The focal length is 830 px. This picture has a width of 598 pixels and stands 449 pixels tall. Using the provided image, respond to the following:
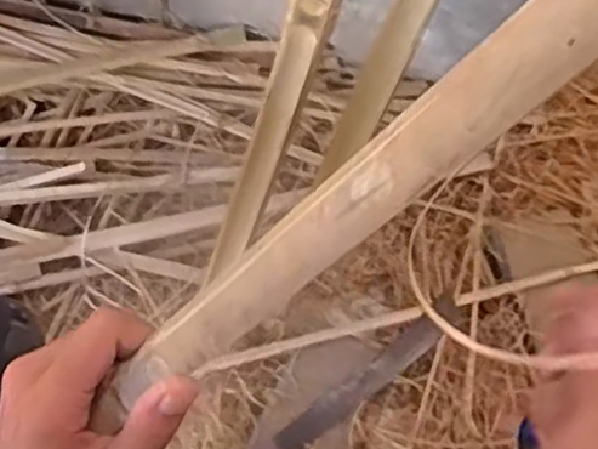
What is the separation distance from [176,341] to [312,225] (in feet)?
0.276

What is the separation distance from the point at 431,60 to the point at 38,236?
1.752 ft

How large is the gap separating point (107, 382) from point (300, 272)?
0.397 ft

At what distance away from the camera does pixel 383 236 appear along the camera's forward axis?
106.6cm

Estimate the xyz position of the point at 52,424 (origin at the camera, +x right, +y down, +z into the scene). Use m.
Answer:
(-0.104, 0.084, 0.341)

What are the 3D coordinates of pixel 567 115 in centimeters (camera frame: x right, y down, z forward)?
(33.9, -13.9, 113.2)

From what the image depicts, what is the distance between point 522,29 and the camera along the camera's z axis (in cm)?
24.6

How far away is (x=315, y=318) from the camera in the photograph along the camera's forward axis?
1.065 m

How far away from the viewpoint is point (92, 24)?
1102mm

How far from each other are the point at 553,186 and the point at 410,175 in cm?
88.1

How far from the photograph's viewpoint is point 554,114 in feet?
3.719

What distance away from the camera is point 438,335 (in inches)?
39.89

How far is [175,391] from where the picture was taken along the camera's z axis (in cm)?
33.9

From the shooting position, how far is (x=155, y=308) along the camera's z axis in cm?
102.9

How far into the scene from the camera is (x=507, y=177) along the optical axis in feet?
3.566

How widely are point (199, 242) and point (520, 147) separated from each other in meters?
0.421

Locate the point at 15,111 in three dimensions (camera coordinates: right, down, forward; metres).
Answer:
(-0.379, -0.152, 1.075)

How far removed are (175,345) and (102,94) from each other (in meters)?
0.808
